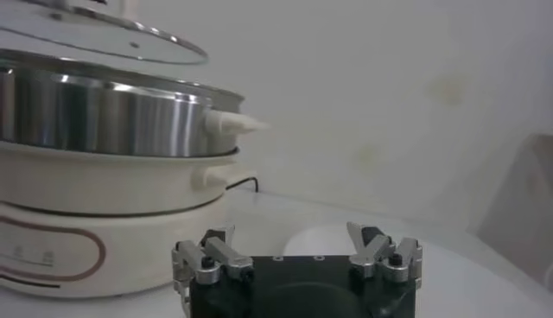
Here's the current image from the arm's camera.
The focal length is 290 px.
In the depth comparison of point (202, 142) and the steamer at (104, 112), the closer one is the steamer at (104, 112).
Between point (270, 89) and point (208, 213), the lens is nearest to point (208, 213).
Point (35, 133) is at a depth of 22.8 cm.
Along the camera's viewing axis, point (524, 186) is 64.2 cm out.
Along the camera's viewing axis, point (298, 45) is 66.2 cm out.
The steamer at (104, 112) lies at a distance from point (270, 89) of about 48.1 cm.
